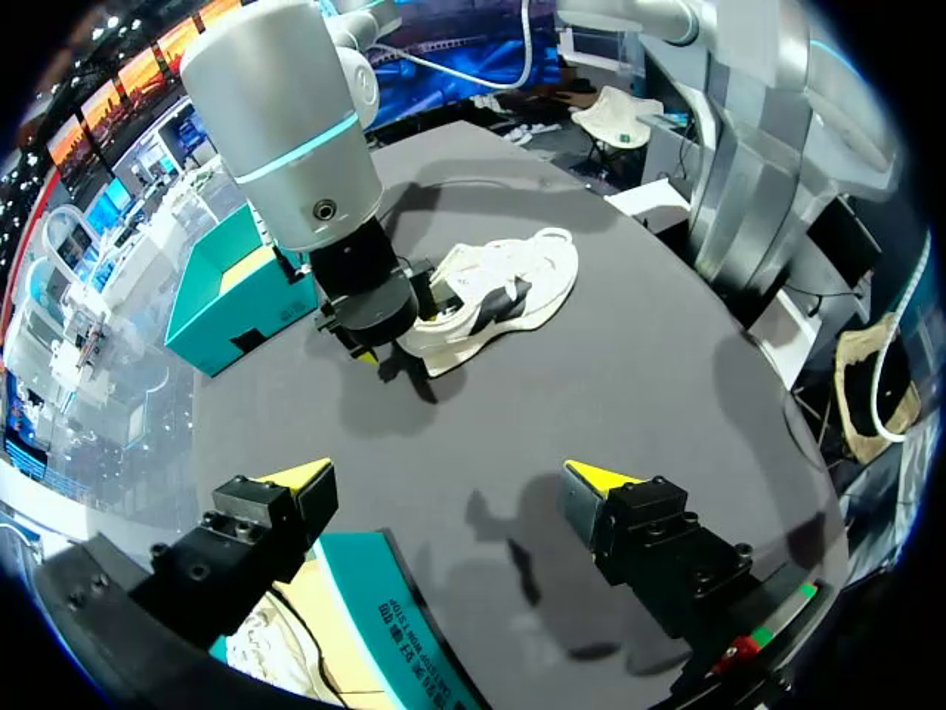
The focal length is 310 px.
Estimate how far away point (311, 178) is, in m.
0.15
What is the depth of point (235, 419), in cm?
43.7
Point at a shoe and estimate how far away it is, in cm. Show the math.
Position in the image: (507, 284)
Edges: (464, 244), (505, 331)
Apparent span = √((505 - 464)² + (331 - 244)²) = 96 px
True span ≈ 12.6 cm
Distance = focal length · true span / apparent span = 310 · 12.6 / 96 = 40.7 cm
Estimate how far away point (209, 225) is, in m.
2.33
